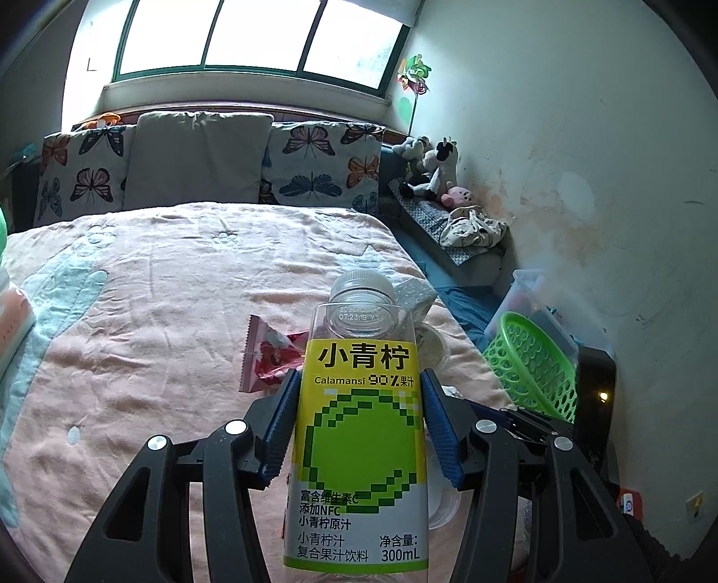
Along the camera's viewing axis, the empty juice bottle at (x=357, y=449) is 8.8 cm out.
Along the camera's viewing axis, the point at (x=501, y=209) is 112.1 cm out.
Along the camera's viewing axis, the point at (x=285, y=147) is 99.3 cm out.
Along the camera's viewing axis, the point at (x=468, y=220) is 110.4 cm out.
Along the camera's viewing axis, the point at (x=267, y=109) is 119.3 cm out.
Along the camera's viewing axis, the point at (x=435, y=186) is 123.4 cm out.
